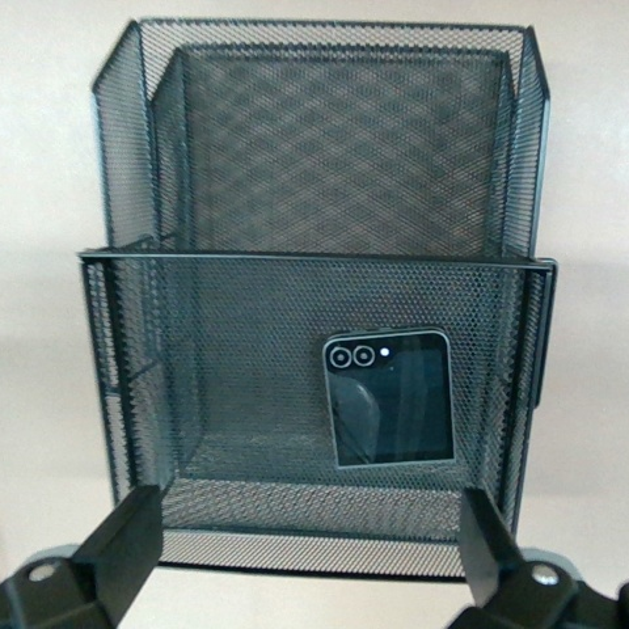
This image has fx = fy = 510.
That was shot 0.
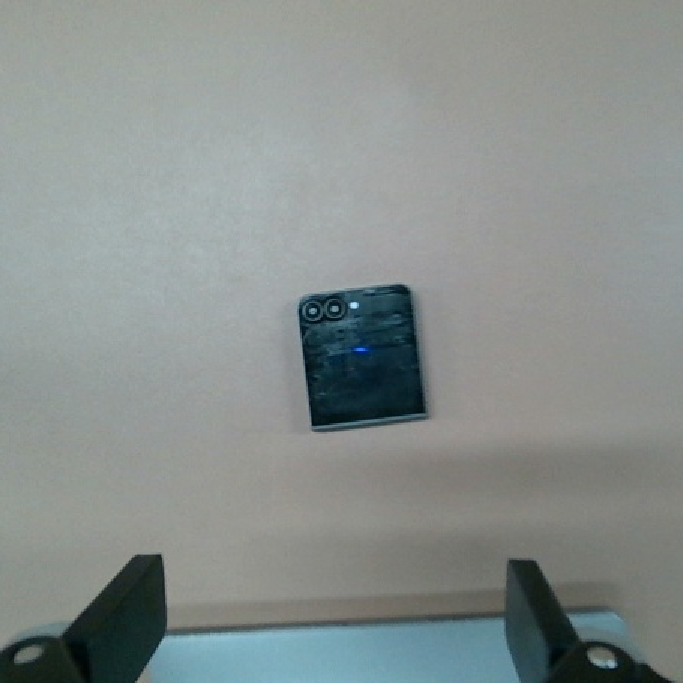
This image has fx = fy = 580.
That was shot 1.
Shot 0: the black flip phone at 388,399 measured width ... 7.1 centimetres.
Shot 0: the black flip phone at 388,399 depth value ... 29.2 centimetres.
